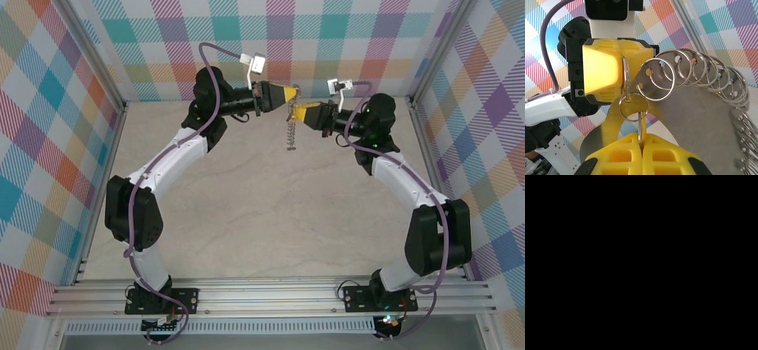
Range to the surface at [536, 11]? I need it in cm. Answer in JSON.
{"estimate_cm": 63.6}
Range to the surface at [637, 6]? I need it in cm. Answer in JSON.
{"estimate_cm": 14.9}
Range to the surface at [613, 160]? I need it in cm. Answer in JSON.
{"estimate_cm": 7.0}
